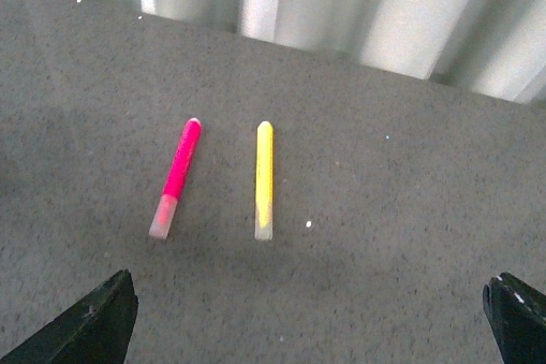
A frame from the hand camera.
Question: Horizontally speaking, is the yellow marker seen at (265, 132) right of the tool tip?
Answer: no

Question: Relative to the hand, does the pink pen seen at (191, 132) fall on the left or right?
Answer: left

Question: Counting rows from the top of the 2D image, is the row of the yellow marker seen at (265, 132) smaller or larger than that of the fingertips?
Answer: smaller

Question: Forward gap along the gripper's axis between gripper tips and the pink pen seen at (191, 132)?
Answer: 0.313 m

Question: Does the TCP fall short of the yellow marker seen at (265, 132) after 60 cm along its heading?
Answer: no

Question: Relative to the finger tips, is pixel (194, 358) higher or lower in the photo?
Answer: lower

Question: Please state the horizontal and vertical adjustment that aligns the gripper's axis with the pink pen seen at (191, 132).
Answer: 0.086 m to the left / 0.092 m down

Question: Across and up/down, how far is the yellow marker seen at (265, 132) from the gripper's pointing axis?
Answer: 0.014 m to the left / 0.098 m down

